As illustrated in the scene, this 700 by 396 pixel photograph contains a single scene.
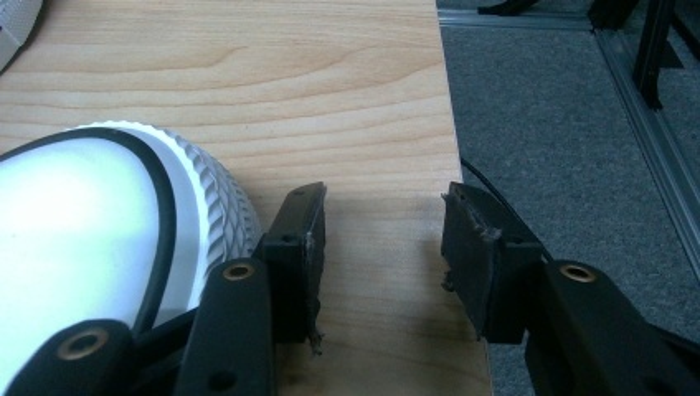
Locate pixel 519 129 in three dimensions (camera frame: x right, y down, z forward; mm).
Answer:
(428, -172, 901)

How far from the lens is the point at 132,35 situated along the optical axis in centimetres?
16.9

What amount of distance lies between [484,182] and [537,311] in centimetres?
78.6

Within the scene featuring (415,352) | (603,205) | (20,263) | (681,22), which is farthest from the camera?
(681,22)

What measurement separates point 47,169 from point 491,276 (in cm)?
9.2

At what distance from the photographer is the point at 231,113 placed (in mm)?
143

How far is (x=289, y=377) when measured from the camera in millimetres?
96

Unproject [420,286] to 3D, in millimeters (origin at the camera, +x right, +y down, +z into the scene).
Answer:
(21, 27, 108)

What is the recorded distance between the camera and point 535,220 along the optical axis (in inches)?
30.45

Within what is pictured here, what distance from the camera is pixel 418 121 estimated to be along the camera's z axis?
14.0cm

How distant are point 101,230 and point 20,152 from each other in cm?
2.9

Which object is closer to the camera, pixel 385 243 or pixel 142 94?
pixel 385 243

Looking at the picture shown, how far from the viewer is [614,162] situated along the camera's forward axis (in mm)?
849

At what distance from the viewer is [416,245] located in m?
0.12

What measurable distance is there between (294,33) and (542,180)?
2.653 ft

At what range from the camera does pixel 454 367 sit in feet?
0.32

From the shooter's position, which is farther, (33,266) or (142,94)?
(142,94)

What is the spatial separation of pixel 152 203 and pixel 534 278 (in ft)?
0.25

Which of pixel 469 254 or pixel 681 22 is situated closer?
pixel 469 254

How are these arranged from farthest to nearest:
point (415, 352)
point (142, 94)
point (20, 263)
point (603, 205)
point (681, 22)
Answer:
point (681, 22), point (603, 205), point (142, 94), point (415, 352), point (20, 263)

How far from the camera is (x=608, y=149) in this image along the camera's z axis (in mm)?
867

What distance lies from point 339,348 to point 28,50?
19.1 cm

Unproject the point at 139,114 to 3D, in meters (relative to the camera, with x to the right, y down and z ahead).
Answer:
(-0.084, -0.033, 0.143)
